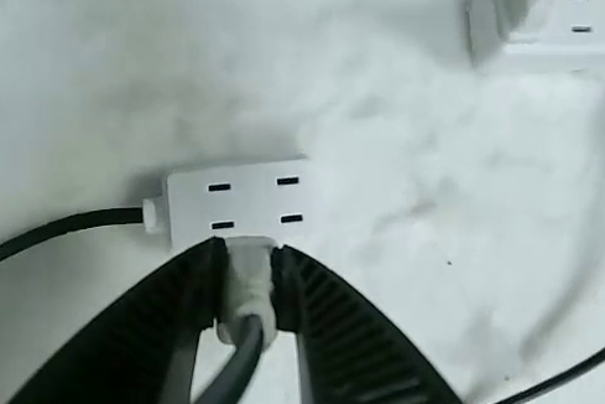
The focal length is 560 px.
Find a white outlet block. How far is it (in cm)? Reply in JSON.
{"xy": [262, 198], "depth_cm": 18.9}
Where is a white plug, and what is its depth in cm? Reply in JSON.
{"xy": [538, 19], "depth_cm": 19.1}
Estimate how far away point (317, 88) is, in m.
0.206
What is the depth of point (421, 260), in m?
0.199
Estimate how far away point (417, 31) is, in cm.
21.2
